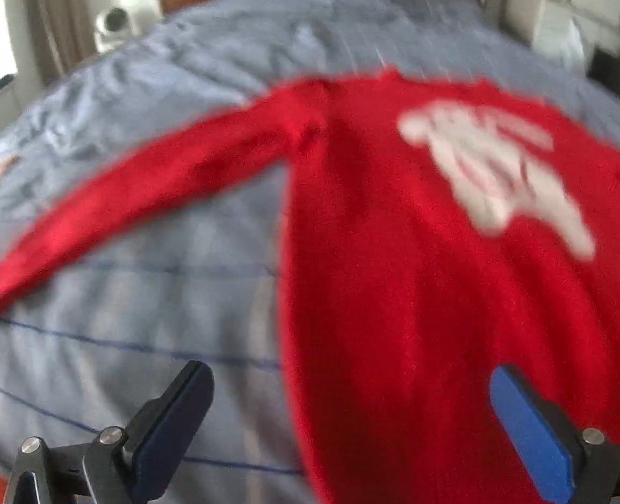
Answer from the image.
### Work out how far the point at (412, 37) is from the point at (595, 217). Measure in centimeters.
66.3 cm

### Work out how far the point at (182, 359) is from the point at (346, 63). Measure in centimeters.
48.1 cm

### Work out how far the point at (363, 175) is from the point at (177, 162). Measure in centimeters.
15.9 cm

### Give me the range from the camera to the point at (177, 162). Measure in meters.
0.265 m

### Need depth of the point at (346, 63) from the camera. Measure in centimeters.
46.3 cm

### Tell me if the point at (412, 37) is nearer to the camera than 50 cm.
No

